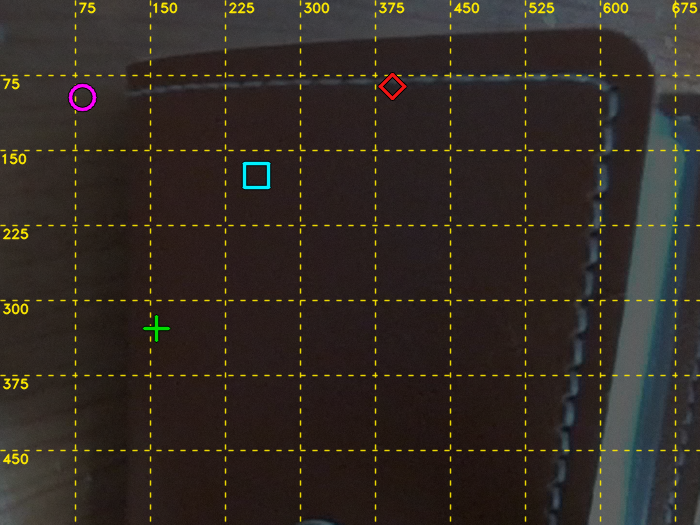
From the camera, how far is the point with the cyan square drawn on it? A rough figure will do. The camera is 8 cm from the point with the cyan square drawn on it.
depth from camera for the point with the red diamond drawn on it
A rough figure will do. It's about 8 cm away.
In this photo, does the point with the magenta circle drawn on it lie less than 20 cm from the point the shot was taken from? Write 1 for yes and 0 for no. 1
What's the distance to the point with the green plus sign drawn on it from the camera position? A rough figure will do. The depth is 9 cm.
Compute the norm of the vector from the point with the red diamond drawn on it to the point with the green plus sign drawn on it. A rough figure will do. Estimated: 4 cm.
